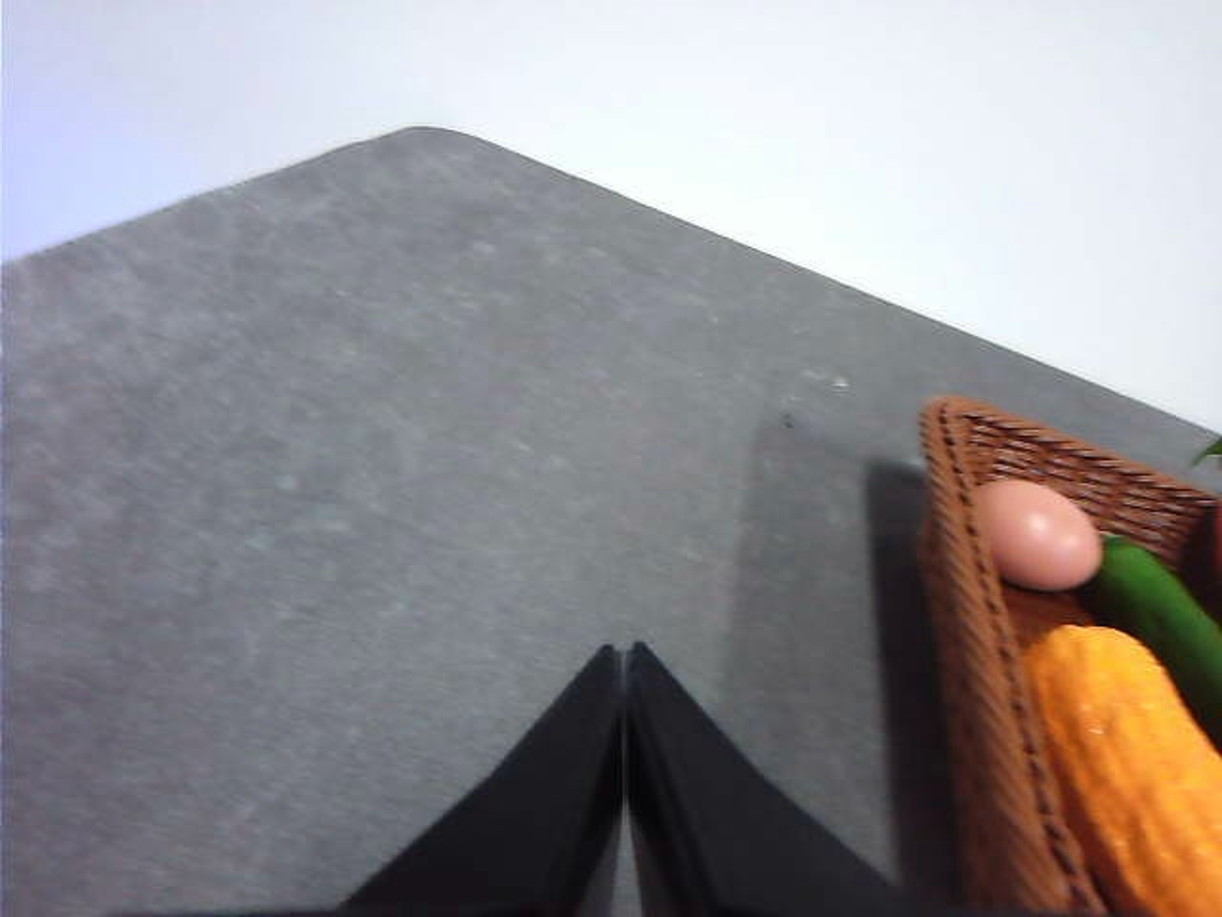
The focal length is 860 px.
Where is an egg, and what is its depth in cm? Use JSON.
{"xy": [1041, 539], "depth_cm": 36.9}
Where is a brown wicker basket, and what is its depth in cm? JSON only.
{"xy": [1020, 858], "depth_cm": 19.8}
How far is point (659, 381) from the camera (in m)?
0.47
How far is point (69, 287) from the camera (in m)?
0.37
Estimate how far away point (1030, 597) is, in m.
0.39
